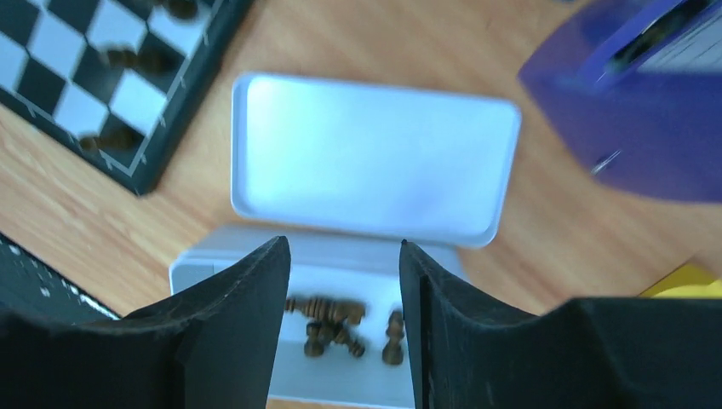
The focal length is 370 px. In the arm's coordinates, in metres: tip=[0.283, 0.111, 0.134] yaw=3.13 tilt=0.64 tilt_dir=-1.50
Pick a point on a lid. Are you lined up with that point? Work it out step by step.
Lid: at (364, 158)
Where the gripper would land if lowered straight down: (360, 188)
Error right in the picture ≈ 0.004 m
Error up in the picture ≈ 0.022 m
Picture right, in the arm's axes = (cos(yaw), sin(yaw)) = (cos(3.13), sin(3.13)) = (-1.000, 0.012)
Picture up, in the arm's axes = (-sin(yaw), cos(yaw)) = (-0.012, -1.000)
Move = error right × picture right + error up × picture up = 0.004 × (-1.000, 0.012) + 0.022 × (-0.012, -1.000) = (-0.004, -0.022) m
New position = tip + move = (0.283, 0.111) + (-0.004, -0.022) = (0.279, 0.089) m
Length of the move = √((-0.004)² + (-0.022)²) = 0.022 m
Lined up (within 0.02 m)? 0.022 ≥ 0.02, so no
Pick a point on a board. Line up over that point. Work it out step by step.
Board: at (78, 97)
Where the gripper would land if lowered straight down: (360, 188)
Error right in the picture ≈ -0.194 m
Error up in the picture ≈ 0.065 m
Picture right, in the arm's axes = (cos(yaw), sin(yaw)) = (cos(3.13), sin(3.13)) = (-1.000, 0.012)
Picture up, in the arm's axes = (-sin(yaw), cos(yaw)) = (-0.012, -1.000)
Move = error right × picture right + error up × picture up = -0.194 × (-1.000, 0.012) + 0.065 × (-0.012, -1.000) = (0.193, -0.067) m
New position = tip + move = (0.283, 0.111) + (0.193, -0.067) = (0.476, 0.044) m
Length of the move = √(0.193² + (-0.067)²) = 0.204 m
Lined up to begin with (within 0.02 m)? 0.204 ≥ 0.02, so no
